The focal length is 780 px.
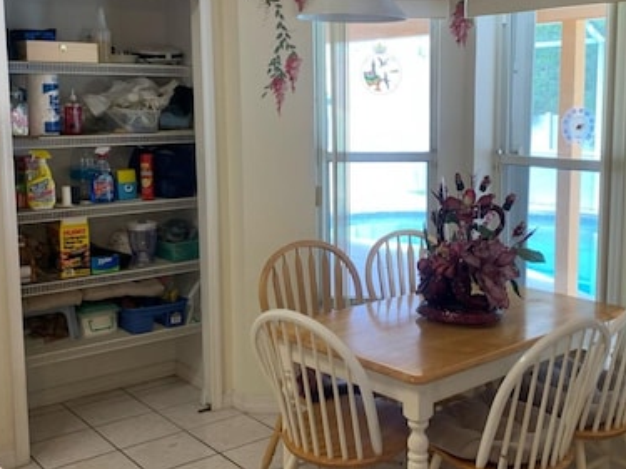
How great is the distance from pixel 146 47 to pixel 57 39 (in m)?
0.49

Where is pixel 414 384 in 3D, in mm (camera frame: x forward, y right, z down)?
(2232, 292, 428)

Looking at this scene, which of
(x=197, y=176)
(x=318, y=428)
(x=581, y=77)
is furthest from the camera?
(x=197, y=176)

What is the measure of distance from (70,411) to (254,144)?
1607mm

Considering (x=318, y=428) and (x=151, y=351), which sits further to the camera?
(x=151, y=351)

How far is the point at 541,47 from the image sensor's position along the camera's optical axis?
3359mm

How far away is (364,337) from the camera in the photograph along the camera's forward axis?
2597 mm

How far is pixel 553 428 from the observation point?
225 centimetres

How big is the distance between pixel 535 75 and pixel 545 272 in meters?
0.90

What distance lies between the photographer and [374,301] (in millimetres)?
3164

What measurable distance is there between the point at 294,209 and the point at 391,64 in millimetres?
849

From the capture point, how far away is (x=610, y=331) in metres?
2.26

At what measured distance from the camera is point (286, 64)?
3.66m

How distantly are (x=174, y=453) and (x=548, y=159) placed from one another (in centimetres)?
209

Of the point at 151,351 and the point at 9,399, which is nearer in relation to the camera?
the point at 9,399

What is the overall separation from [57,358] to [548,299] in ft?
7.31

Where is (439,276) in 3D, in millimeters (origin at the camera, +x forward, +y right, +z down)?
(2662, 436, 143)

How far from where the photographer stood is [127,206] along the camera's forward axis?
3.85 meters

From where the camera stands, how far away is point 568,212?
336 cm

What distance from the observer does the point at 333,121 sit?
378cm

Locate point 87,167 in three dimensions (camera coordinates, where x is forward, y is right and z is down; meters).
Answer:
(3.83, -1.07, -0.32)

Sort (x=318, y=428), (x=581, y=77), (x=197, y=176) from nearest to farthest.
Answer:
(x=318, y=428)
(x=581, y=77)
(x=197, y=176)
